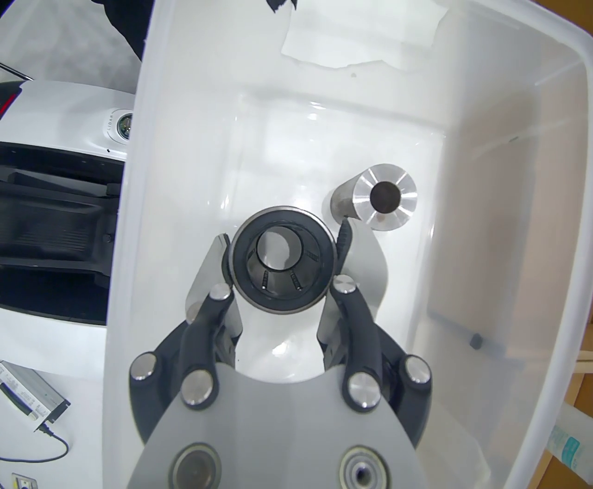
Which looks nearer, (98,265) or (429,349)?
(429,349)

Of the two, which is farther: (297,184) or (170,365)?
(297,184)

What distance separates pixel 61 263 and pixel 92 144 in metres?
0.273

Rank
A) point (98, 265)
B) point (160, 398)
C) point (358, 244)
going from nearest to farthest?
point (160, 398), point (358, 244), point (98, 265)

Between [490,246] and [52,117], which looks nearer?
[490,246]

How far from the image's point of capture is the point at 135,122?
74 millimetres

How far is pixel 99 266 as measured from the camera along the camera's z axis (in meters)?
0.470

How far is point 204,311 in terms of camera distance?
0.081 m

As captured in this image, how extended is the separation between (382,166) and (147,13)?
431mm

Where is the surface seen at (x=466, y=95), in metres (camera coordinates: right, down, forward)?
(0.114, -0.090, 0.130)

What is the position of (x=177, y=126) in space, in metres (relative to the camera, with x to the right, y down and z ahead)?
(-0.053, -0.052, 0.103)

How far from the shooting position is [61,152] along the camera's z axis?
36.4 cm

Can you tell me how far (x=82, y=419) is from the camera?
2.257 feet

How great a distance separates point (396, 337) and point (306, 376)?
0.267 feet

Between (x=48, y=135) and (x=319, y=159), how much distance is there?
0.496 metres

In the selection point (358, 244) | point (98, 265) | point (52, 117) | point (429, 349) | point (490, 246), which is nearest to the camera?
point (358, 244)

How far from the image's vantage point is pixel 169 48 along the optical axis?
0.262 ft

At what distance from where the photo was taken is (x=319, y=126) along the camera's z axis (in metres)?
0.167

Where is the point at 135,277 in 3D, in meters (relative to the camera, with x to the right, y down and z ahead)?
(-0.059, 0.016, 0.084)

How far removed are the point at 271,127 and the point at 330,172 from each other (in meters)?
0.056

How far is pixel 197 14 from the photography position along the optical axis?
9.0 centimetres

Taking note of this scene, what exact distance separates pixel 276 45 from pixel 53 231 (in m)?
0.584

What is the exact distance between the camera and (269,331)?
6.82 inches
